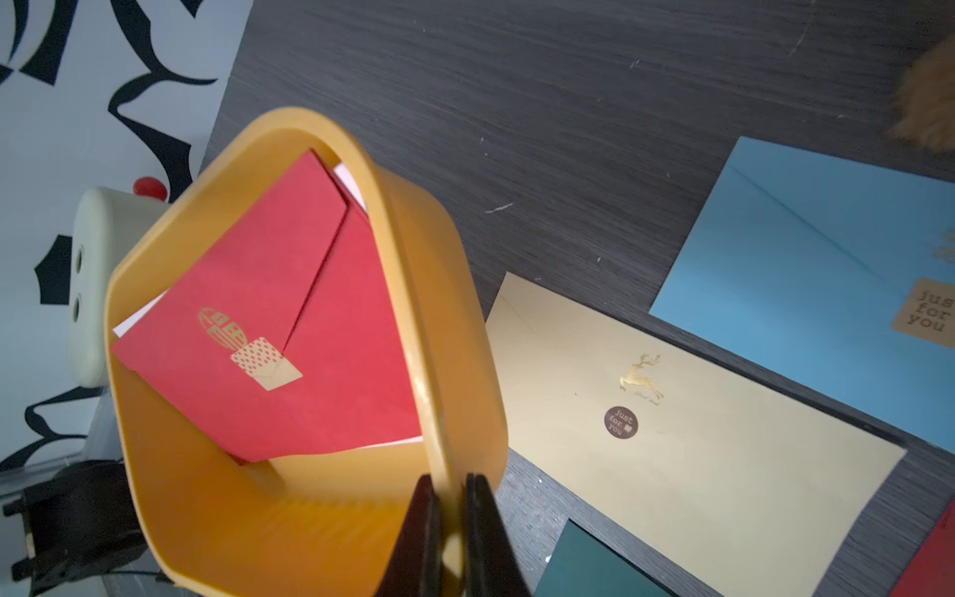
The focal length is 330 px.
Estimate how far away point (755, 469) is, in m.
0.19
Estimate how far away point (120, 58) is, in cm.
41.7
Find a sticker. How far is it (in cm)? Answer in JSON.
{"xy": [618, 419], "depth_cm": 21.9}
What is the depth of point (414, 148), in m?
0.31
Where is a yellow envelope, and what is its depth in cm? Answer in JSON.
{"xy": [741, 479], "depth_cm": 18.9}
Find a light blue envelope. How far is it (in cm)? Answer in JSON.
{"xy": [817, 237], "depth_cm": 18.0}
